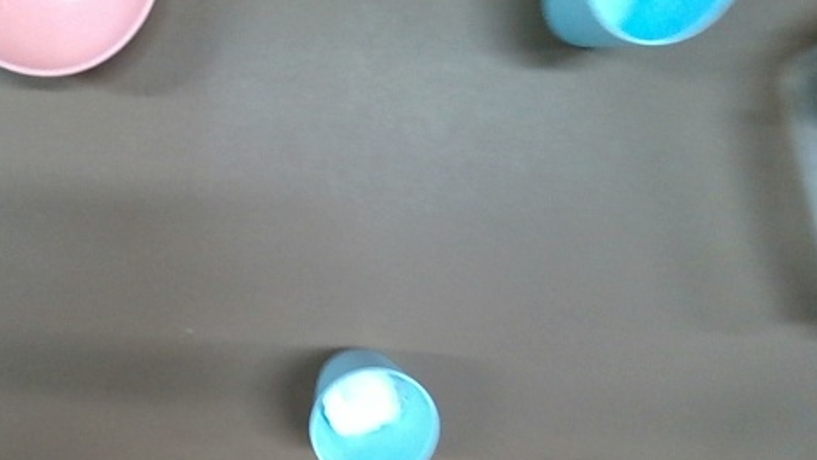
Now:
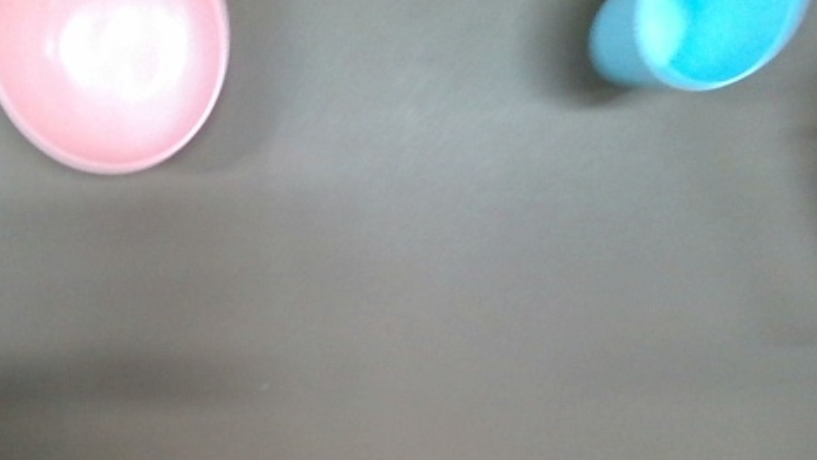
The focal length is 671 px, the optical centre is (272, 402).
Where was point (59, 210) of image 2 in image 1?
out of view
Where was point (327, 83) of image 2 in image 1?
[274, 13]
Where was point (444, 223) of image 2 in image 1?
[385, 173]
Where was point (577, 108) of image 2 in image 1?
[526, 65]
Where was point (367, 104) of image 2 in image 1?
[313, 39]
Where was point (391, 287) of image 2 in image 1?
[326, 236]
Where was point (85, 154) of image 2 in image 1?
[12, 58]
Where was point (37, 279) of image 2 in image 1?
out of view
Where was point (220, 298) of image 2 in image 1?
[149, 231]
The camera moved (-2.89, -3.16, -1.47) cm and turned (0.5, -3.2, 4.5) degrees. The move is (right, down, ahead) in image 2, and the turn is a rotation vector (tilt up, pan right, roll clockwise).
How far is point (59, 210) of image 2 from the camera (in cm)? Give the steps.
Same point in image 1: out of view, so can't triangulate
Estimated depth ≈ 44.4 cm
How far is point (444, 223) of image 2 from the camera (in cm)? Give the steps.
Same point in image 1: (385, 173)
Lens distortion: small
With the camera's turn undone = (385, 173) rotated by (-0.5, 3.2, -4.5) degrees = (405, 168)
Disparity in y = 168 − 223 = -55 px
Pixels from centre = 168 − 402 = -234 px
Depth = (focal length × move down − pixels from centre × move ahead) / disparity = (671 × (-3.16) − (-234) × (-1.47)) / (-55) = (-2120.36 − 343.98) / (-55) = -2464.34 / (-55) = 44.8 cm
